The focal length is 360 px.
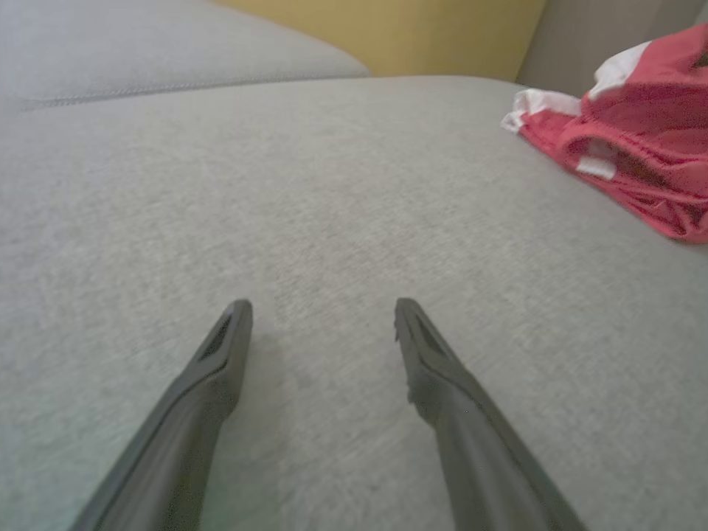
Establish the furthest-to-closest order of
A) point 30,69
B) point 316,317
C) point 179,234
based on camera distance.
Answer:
point 30,69
point 179,234
point 316,317

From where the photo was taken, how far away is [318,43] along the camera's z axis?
0.64 metres

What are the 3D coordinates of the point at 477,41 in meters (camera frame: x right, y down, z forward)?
(0.205, -0.373, 0.627)

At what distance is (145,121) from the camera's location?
278 mm

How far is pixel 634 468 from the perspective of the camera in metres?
0.13

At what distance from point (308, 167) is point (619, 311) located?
0.20 meters

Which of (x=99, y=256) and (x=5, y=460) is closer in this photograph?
(x=5, y=460)

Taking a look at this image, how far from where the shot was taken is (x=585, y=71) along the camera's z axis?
0.71 metres

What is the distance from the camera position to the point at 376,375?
0.14 m

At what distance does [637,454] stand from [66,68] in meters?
0.60

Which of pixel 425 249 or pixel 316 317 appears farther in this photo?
pixel 425 249

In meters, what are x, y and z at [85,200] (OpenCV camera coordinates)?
(-0.149, -0.037, 0.187)

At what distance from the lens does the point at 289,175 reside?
9.57 inches

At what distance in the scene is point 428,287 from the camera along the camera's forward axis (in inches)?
7.17

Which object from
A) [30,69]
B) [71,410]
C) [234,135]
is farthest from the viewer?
[30,69]

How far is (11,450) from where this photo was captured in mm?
93

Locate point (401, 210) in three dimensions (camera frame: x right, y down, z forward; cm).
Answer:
(2.9, -3.4, 23.3)

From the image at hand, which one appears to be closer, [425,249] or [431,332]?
[431,332]

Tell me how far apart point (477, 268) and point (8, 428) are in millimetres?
209

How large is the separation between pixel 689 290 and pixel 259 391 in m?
0.26

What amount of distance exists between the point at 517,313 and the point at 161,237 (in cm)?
18.0

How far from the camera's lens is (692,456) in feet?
0.46

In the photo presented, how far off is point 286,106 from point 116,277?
26.2cm
